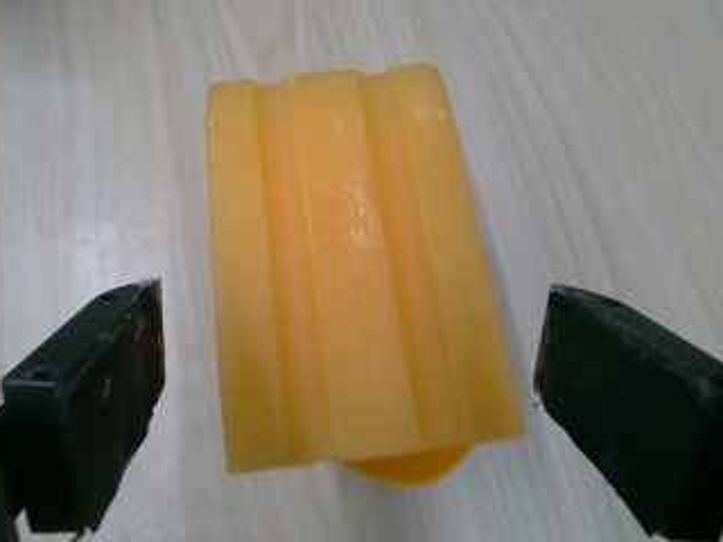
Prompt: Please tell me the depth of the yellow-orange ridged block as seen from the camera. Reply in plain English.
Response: I'd say 0.119 metres.

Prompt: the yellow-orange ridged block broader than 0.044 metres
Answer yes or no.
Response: Yes

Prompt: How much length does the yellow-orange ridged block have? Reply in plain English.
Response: Estimated 0.115 metres.

